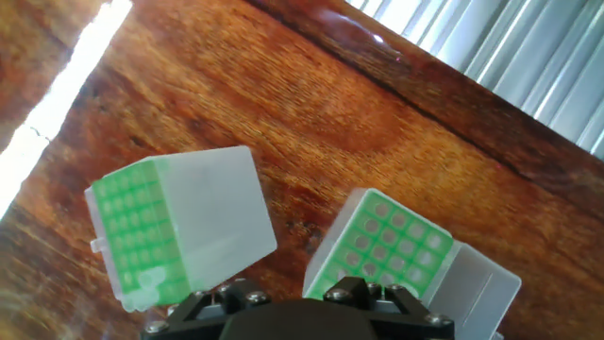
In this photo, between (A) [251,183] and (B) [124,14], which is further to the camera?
(B) [124,14]

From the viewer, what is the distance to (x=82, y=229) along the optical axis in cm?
50.6

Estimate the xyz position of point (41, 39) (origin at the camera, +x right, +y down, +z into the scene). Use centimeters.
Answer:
(-31.2, -15.0, 50.6)

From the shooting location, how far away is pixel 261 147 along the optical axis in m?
0.506

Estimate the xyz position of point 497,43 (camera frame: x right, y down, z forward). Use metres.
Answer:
(0.230, -0.145, 0.509)

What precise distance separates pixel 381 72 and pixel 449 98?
0.086m

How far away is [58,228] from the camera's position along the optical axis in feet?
1.661

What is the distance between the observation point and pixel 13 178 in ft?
1.660

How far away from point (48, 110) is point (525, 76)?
0.566m

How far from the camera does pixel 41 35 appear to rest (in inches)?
19.92

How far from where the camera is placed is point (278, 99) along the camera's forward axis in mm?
507

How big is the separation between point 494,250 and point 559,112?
0.181m

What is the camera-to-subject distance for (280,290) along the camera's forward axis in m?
0.506

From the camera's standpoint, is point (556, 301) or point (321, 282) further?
point (556, 301)

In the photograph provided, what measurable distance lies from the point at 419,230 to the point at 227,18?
328 millimetres

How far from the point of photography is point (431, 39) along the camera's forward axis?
509mm

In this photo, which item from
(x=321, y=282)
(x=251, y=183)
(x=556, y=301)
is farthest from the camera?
(x=556, y=301)

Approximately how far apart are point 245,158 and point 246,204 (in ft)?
0.167

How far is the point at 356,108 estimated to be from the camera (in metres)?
0.506

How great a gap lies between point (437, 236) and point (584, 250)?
256 mm

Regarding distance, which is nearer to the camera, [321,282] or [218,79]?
[321,282]

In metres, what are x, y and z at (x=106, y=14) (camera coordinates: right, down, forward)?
(-0.234, -0.179, 0.506)

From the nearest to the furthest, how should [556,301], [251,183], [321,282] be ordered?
1. [321,282]
2. [251,183]
3. [556,301]
